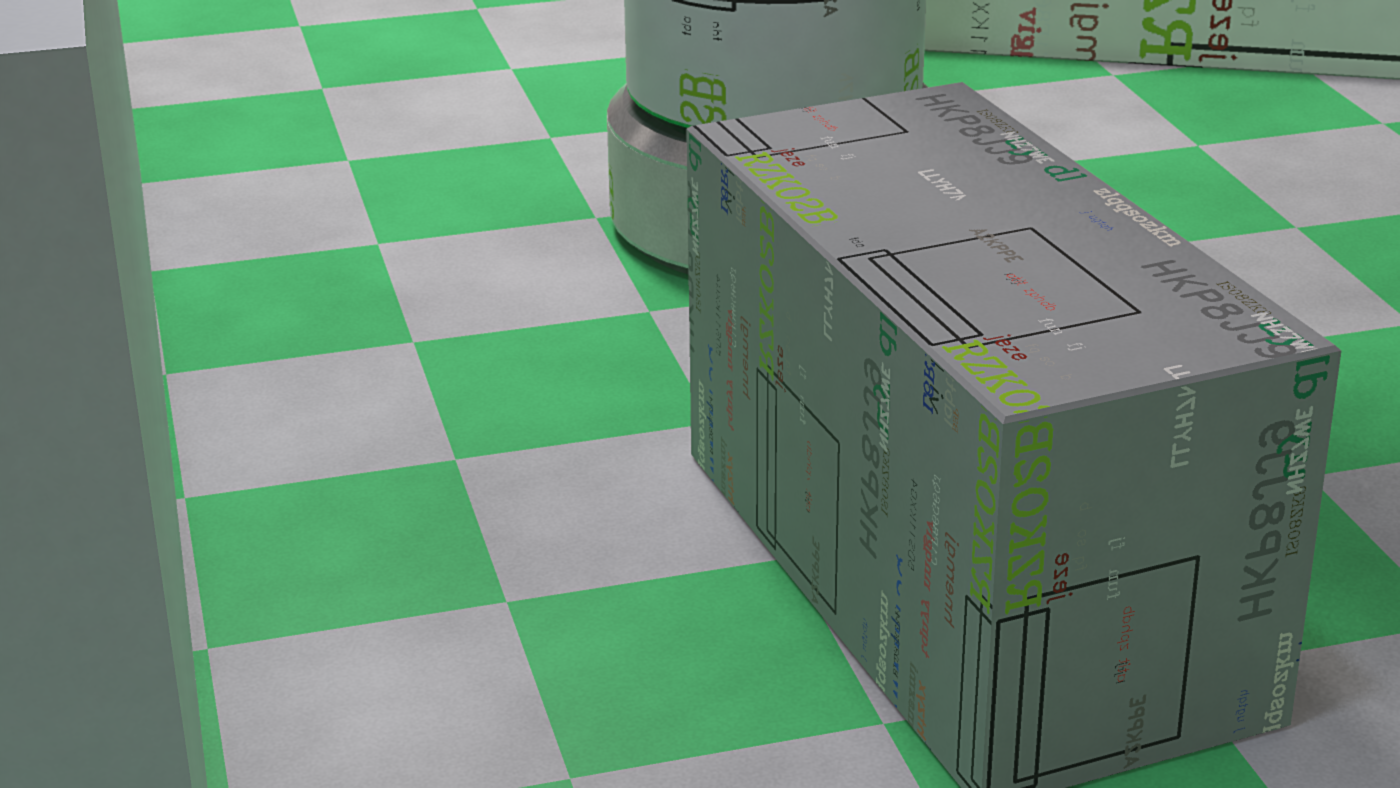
Query: Distance between the point at (739,443) and the box at (1005,433) please
Report lengths in m. Just the number.
Result: 0.118
Query: For this photo, is the point at (1255,200) or the point at (870,379) closer to the camera?
Result: point at (870,379)
Query: please estimate depth for the box at (1005,433)
Report lengths in m. Just the number.
Result: 0.358
Query: Is the distance from the camera to the point at (739,443) greater than the distance to the point at (61,371)? True or false?
Result: true
Query: Say the depth of the point at (1334,41). Report lengths in m. Just the number.
Result: 0.688
Query: If you measured from the camera, would the point at (37,523) or the point at (677,501) be closer?
Result: point at (37,523)
